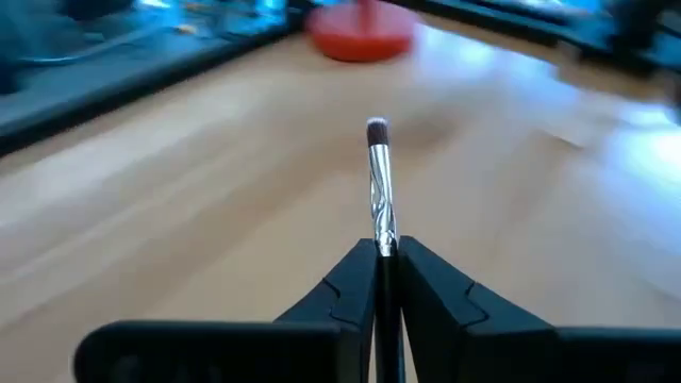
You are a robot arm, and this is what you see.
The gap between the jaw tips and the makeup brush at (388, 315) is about 23 millimetres.
